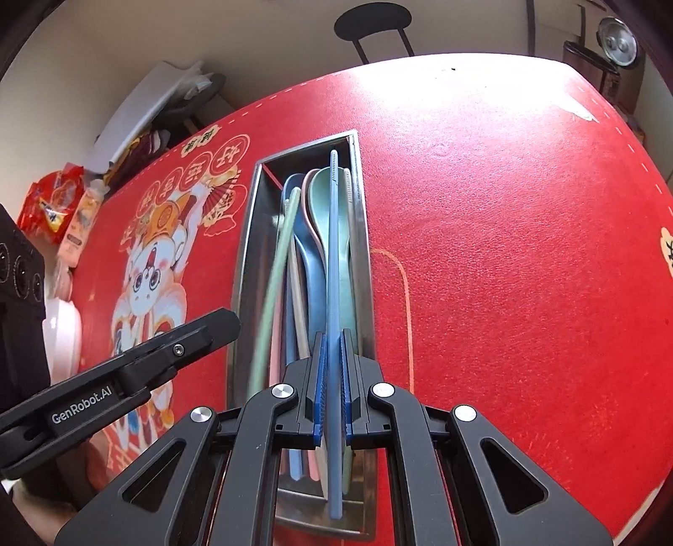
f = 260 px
Question: From the viewpoint of this shot, is the spot at pixel [372, 223] under 0.1m away?
Answer: no

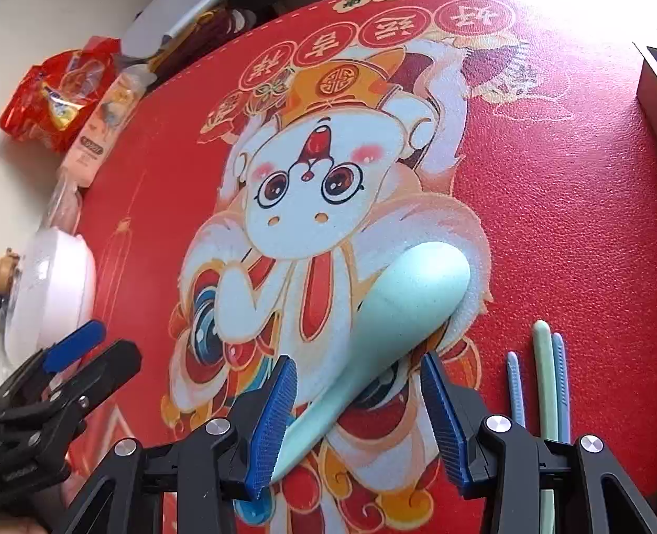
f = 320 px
Question: From the viewpoint of this shot, is the spot at pixel [351, 53] under 0.31m away?
Answer: yes

